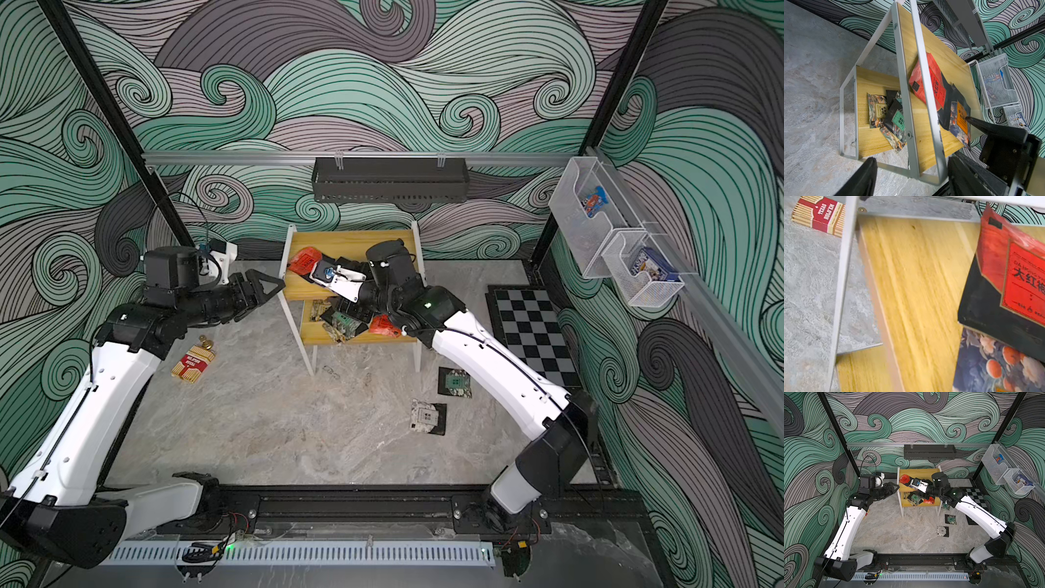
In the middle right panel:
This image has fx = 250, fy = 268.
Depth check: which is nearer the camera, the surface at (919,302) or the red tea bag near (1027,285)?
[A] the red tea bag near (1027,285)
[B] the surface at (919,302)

B

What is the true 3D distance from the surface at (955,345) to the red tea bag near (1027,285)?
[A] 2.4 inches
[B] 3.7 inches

A

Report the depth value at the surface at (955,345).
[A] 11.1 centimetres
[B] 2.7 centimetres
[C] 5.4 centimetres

A

